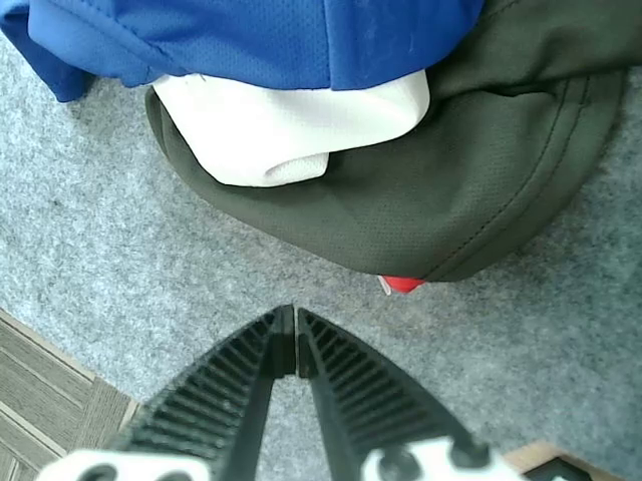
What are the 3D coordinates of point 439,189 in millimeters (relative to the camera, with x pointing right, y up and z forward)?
(42, 18, 156)

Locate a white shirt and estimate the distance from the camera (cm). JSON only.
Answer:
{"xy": [292, 131], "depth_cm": 15.2}

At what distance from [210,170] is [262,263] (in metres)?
0.064

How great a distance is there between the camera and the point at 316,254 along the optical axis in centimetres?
17.0

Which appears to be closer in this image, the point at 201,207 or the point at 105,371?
the point at 201,207

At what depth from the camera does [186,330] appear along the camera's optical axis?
0.237 metres

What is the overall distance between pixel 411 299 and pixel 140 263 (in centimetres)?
14.5

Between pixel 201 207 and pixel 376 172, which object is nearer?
pixel 376 172

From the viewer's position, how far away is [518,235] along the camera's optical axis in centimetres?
15.8

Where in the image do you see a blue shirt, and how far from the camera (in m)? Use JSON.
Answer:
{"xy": [302, 39], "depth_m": 0.120}

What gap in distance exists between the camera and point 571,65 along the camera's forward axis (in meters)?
0.153

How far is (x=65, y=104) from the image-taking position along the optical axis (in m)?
0.256

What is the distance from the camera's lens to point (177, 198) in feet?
0.771

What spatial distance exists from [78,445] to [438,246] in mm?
1334

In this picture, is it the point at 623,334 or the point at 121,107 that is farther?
the point at 121,107

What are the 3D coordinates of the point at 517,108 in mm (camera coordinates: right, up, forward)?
(67, 45, 154)

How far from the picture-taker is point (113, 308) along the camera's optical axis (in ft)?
0.825

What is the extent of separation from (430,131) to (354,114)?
0.034m

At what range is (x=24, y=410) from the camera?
1234 mm
